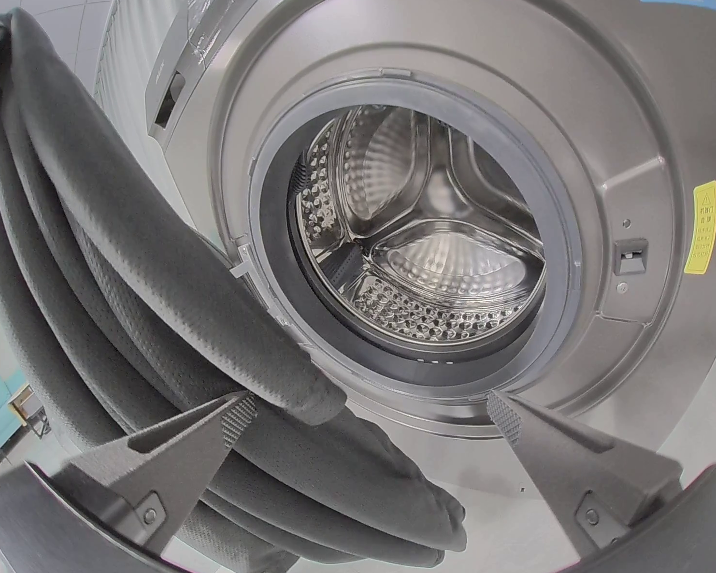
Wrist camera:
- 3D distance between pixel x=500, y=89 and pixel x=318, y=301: 0.323 metres.
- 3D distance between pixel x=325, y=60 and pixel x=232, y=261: 0.287 metres.
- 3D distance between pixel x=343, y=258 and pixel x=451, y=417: 0.358 metres.
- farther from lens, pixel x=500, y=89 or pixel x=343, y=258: Pixel x=343, y=258.
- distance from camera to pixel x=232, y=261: 0.341 metres.
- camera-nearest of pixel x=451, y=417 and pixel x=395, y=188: Pixel x=451, y=417.
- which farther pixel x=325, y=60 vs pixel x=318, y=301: Pixel x=318, y=301.
